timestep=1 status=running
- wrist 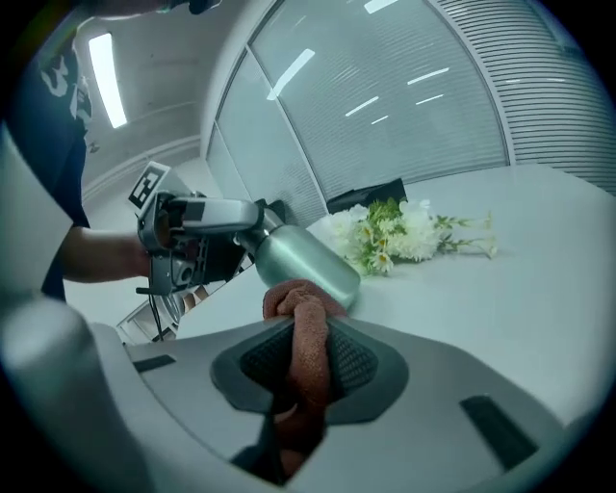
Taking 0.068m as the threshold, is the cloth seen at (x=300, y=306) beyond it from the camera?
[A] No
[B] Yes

[B] Yes

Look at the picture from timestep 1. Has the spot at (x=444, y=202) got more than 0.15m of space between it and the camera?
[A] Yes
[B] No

[A] Yes

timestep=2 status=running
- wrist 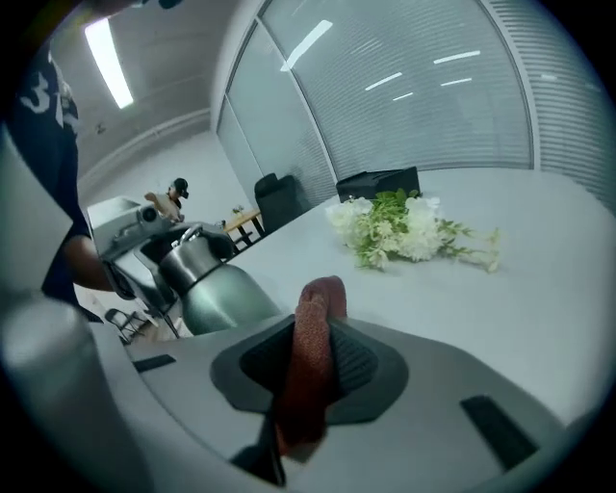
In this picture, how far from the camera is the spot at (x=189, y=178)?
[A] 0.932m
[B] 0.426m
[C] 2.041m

[C] 2.041m

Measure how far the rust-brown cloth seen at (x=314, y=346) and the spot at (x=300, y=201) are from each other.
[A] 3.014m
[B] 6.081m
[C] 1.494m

[C] 1.494m

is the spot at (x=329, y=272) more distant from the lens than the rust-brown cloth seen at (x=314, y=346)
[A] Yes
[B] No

[A] Yes

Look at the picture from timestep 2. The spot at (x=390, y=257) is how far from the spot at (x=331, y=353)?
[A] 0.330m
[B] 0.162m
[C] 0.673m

[B] 0.162m

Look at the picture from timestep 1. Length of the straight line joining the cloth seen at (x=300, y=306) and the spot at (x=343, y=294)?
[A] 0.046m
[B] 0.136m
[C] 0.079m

[A] 0.046m

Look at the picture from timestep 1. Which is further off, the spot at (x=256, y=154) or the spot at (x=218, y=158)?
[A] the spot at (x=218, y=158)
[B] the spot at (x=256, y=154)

[A] the spot at (x=218, y=158)

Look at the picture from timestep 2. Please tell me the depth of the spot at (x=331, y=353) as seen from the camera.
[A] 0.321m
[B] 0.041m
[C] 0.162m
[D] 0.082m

[D] 0.082m

